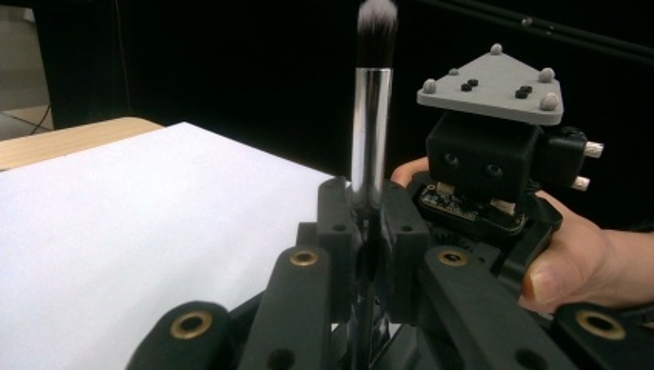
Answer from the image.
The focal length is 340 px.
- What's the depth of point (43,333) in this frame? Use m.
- about 0.197 m
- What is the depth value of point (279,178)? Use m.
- about 0.457 m
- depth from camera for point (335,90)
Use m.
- about 1.066 m
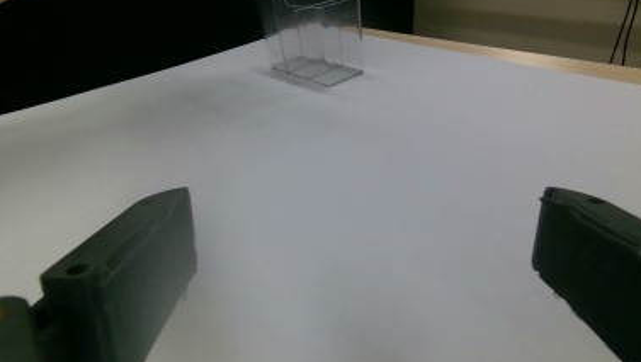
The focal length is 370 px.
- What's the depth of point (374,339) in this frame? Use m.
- about 0.163 m
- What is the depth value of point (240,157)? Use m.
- about 0.315 m
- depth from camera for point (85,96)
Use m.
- about 0.517 m
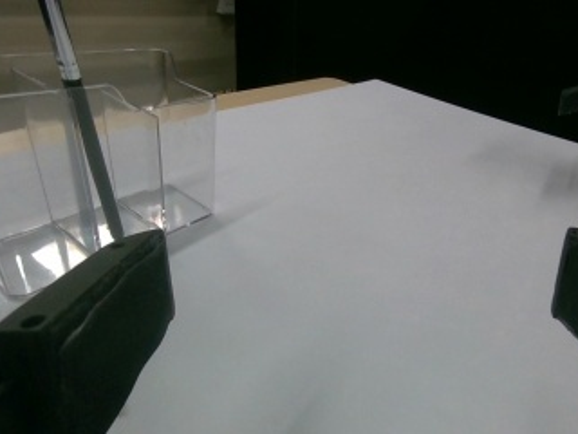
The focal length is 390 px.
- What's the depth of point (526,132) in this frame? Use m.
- about 0.540 m
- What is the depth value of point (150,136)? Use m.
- about 0.219 m
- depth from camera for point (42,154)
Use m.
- about 0.183 m
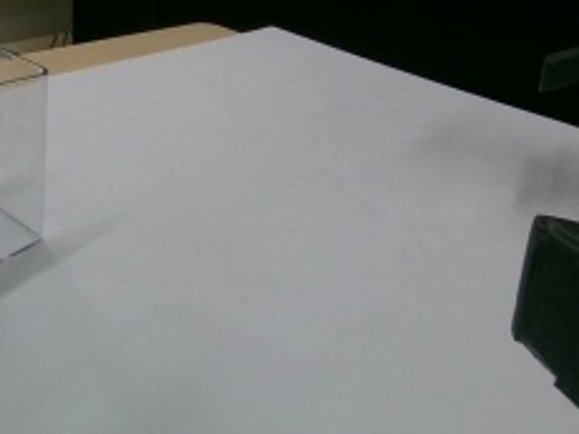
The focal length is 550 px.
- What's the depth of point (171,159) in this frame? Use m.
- about 0.349 m
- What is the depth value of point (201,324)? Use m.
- about 0.234 m
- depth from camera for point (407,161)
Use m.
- about 0.435 m
